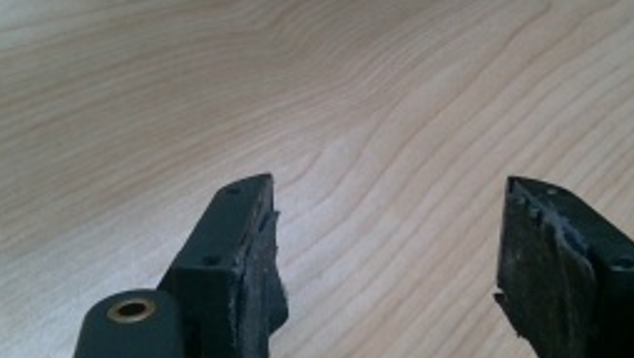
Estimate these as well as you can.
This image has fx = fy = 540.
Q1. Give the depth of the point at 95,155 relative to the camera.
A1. 15 cm

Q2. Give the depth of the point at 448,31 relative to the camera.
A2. 22 cm

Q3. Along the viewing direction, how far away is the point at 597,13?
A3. 27 cm

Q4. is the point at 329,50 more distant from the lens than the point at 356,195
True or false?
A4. True

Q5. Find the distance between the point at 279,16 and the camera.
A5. 20 cm

